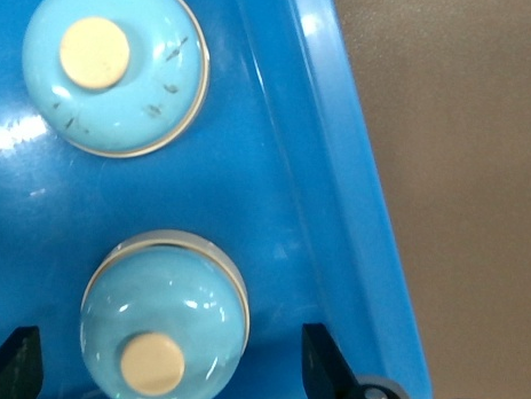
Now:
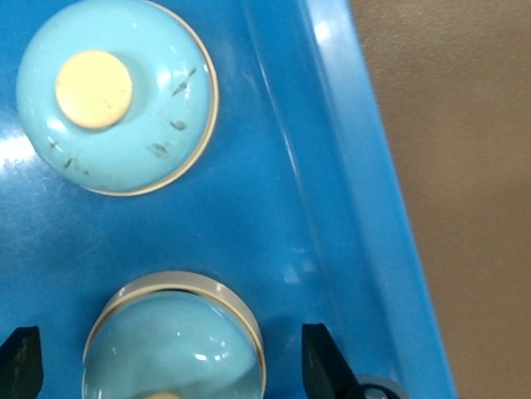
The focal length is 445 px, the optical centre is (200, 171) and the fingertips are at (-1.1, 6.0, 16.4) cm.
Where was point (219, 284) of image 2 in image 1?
[209, 243]
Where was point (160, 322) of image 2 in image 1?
[153, 272]
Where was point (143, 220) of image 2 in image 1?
[139, 183]
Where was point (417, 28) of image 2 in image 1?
[393, 6]
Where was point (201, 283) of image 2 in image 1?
[193, 240]
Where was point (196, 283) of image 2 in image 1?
[188, 240]
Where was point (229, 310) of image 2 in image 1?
[218, 265]
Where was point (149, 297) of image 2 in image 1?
[143, 251]
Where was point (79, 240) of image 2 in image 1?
[78, 200]
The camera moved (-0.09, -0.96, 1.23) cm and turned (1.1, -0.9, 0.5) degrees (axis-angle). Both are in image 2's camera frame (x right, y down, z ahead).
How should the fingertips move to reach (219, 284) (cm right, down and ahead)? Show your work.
Same point in image 1: (209, 243)
Lens distortion: small
With the camera's turn undone = (209, 243) rotated by (-1.1, 0.9, -0.5) degrees = (217, 252)
Shift in y = 252 - 284 = -32 px
Pixels from centre = 252 - 171 = 81 px
Depth = (focal length · move down - pixels from centre · move ahead) / shift = (445 · (-0.96) - 81 · 1.23) / (-32) = (-427.2 - 99.63) / (-32) = -526.83 / (-32) = 16.5 cm
Right of the camera = (x - centre x) · depth / focal length = (219 - 200) · 16.5 / 445 = 0.7 cm
Down from the camera = (y - centre y) · depth / focal length = (284 - 171) · 16.5 / 445 = 4.2 cm
From the fingertips = (right, down, depth) - fingertips = (0.7, 4.2, 16.5) - (-1.1, 6.0, 16.4) = (1.8, -1.8, 0.1) cm
Would closing now pinch that exact spot? maybe
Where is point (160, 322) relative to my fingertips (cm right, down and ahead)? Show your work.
Same point in image 1: (153, 272)
Lens distortion: small
With the camera's turn undone = (153, 272) rotated by (-1.1, 0.9, -0.5) degrees = (161, 281)
Shift in y = 281 - 322 = -41 px
Pixels from centre = 281 - 171 = 110 px
Depth = (focal length · move down - pixels from centre · move ahead) / shift = (445 · (-0.96) - 110 · 1.23) / (-41) = (-427.2 - 135.3) / (-41) = -562.5 / (-41) = 13.7 cm
Right of the camera = (x - centre x) · depth / focal length = (160 - 200) · 13.7 / 445 = -1.2 cm
Down from the camera = (y - centre y) · depth / focal length = (322 - 171) · 13.7 / 445 = 4.6 cm
From the fingertips = (right, down, depth) - fingertips = (-1.2, 4.6, 13.7) - (-1.1, 6.0, 16.4) = (-0.1, -1.4, -2.7) cm
Would closing now pinch that exact spot? maybe
